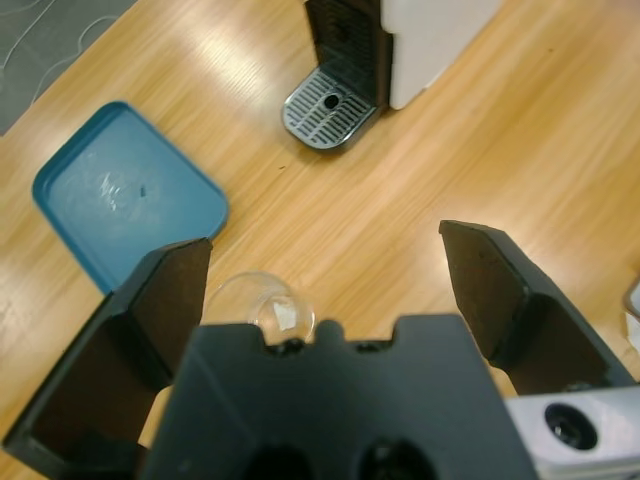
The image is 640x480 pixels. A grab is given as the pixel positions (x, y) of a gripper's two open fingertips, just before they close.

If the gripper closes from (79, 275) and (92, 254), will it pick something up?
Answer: Yes

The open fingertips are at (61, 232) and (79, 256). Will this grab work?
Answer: No

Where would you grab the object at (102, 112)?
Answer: [[147, 140], [166, 122]]

